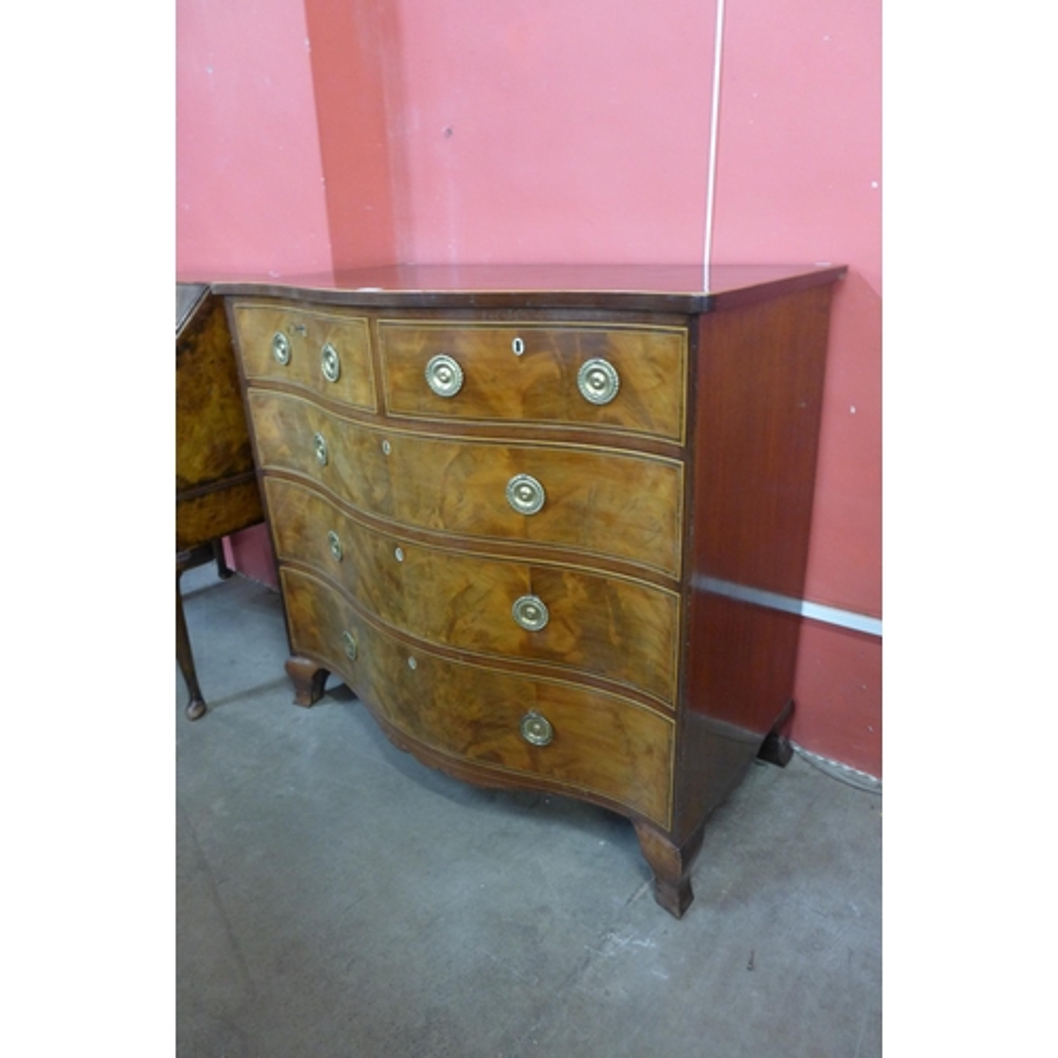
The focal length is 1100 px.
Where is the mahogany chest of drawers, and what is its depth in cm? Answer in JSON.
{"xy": [544, 515], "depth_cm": 192.0}
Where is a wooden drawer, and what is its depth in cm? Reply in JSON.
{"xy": [481, 483], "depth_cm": 195.4}
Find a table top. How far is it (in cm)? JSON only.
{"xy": [540, 288], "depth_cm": 179.8}
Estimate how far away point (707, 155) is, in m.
2.193
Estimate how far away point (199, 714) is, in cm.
283.1
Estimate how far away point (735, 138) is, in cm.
215.2
